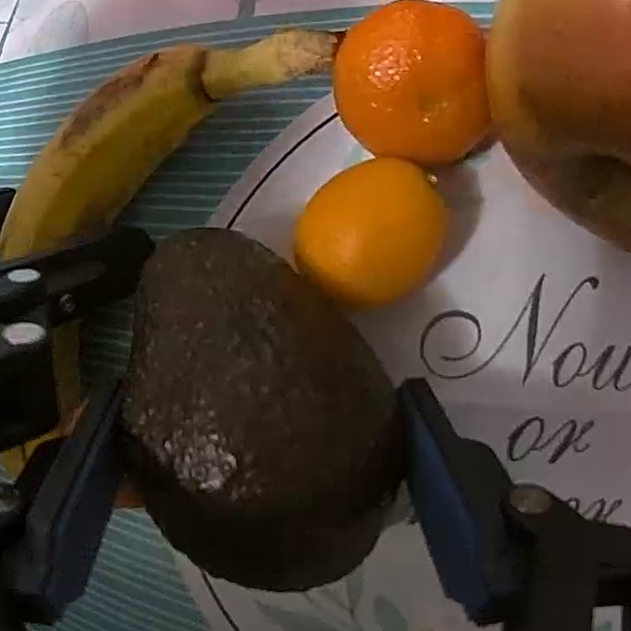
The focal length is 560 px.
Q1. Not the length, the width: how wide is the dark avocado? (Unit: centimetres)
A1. 5.3 centimeters

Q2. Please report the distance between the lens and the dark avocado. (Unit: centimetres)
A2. 9.3 centimeters

